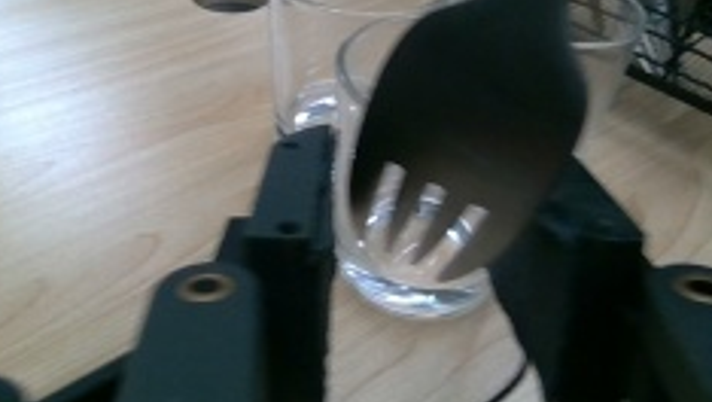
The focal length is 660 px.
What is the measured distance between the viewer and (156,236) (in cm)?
25.5

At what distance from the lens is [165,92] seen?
32.4 cm

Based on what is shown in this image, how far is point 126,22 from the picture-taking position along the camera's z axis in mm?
372

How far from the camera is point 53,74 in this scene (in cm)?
32.7

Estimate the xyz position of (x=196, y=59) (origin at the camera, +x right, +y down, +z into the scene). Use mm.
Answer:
(-86, -76, 350)

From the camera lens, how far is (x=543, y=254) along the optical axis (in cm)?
8.3

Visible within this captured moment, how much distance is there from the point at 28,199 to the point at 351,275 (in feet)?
0.435

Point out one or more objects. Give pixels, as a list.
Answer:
- glass (366, 38)

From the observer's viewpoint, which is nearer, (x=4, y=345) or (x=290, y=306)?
(x=290, y=306)

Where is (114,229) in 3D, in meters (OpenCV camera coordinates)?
(-0.093, 0.011, 0.255)

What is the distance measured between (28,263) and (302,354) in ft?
0.637

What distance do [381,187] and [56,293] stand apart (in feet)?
0.610

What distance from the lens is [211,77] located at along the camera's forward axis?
13.31 inches

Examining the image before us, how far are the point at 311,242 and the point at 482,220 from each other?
0.021m

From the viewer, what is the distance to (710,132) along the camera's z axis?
0.342 meters

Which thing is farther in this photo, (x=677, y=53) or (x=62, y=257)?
(x=677, y=53)

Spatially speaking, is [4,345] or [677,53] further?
[677,53]

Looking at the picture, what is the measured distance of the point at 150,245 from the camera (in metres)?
0.252
